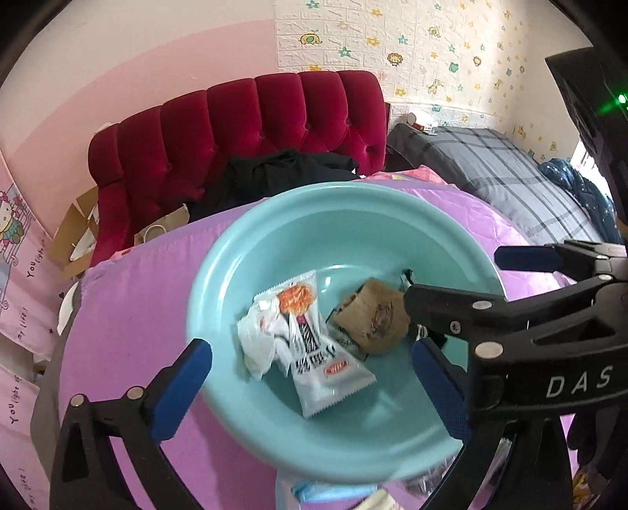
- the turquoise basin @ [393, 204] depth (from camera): 24.3 centimeters
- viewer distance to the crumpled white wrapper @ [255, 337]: 19.3 centimeters
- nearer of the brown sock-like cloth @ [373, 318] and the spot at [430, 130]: the brown sock-like cloth @ [373, 318]
